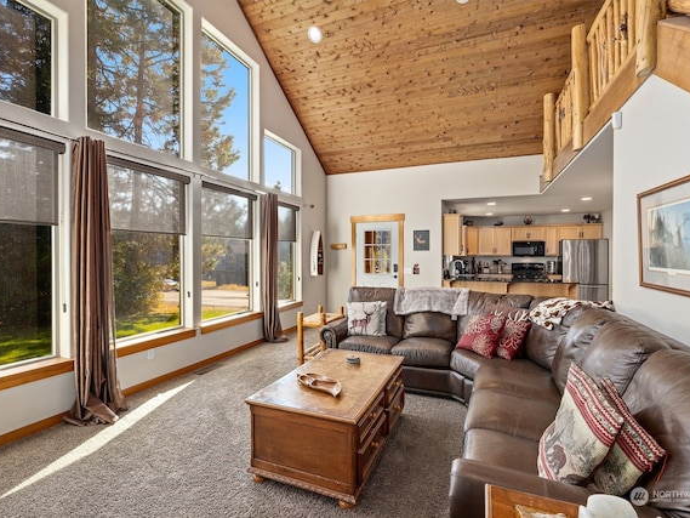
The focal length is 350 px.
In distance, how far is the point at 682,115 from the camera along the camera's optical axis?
191cm

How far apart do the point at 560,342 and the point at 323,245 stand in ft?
16.9

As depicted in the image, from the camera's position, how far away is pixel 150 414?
9.79 ft

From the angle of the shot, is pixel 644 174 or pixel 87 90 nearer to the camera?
pixel 644 174

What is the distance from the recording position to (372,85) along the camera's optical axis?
561 cm

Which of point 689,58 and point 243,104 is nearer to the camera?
point 689,58

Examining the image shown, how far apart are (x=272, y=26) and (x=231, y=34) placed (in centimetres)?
68

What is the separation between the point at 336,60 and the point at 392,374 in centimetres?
477

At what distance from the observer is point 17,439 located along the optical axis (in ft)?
8.31

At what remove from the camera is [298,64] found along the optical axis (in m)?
5.59

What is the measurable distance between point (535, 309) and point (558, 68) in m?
3.64

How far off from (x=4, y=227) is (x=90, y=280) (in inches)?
27.2

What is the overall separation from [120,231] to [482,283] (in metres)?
6.02

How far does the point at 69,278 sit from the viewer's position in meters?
2.90

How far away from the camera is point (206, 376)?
394 centimetres

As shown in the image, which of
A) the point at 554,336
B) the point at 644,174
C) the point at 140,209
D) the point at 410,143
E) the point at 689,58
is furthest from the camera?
the point at 410,143

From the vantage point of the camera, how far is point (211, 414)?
2998mm

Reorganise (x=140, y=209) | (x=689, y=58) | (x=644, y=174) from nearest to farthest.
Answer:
(x=689, y=58)
(x=644, y=174)
(x=140, y=209)

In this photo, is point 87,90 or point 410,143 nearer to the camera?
point 87,90

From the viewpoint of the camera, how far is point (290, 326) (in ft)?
20.4

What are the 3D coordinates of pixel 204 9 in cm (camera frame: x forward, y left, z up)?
(436, 178, 314)

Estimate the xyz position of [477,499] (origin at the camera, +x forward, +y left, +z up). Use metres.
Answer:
(1.31, -0.48, -0.88)

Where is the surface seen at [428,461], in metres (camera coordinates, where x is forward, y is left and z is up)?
(2.35, -0.55, -1.34)
